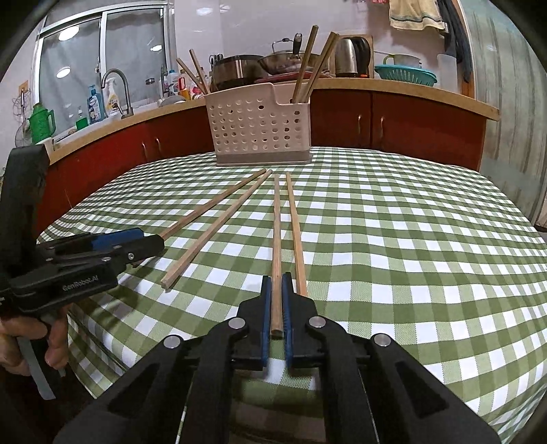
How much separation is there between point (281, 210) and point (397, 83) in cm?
54.6

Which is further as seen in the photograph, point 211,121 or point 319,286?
point 211,121

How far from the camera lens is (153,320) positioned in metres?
0.12

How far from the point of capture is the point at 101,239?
14.9 cm

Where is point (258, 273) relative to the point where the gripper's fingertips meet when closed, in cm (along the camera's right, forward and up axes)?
(-1.3, 1.8, 0.6)

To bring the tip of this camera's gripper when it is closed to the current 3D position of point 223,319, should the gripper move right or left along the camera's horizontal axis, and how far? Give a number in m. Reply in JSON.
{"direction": "left", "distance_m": 0.033}

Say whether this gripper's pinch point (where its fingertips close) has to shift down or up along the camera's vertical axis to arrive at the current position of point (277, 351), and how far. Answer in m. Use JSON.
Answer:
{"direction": "down", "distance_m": 0.027}

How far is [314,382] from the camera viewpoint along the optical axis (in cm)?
8.1

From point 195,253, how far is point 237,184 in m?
0.14

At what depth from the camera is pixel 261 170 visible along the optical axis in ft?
1.05

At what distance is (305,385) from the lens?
8.0 cm

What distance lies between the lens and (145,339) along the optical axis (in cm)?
10.2

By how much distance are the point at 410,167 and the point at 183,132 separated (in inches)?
34.21

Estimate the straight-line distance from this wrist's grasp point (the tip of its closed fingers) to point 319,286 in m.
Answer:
0.03

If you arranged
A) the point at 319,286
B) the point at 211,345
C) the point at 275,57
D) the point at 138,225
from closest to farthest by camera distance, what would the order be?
the point at 211,345 < the point at 319,286 < the point at 138,225 < the point at 275,57

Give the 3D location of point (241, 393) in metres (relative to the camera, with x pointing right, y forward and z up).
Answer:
(-0.017, 0.078, -0.079)

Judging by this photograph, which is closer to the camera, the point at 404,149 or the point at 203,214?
the point at 203,214

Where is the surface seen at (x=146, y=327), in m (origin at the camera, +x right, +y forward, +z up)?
(-0.087, 0.110, -0.065)

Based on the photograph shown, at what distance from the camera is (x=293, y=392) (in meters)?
0.08

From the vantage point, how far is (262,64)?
0.80 metres

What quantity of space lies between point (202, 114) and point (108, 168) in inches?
19.39

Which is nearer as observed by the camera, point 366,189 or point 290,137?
point 366,189

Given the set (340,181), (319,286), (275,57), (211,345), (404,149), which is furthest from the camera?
(275,57)

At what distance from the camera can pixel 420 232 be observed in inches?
6.45

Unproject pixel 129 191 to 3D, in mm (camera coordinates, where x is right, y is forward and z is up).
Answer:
(-308, 360, 83)

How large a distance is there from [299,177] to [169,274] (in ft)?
0.73
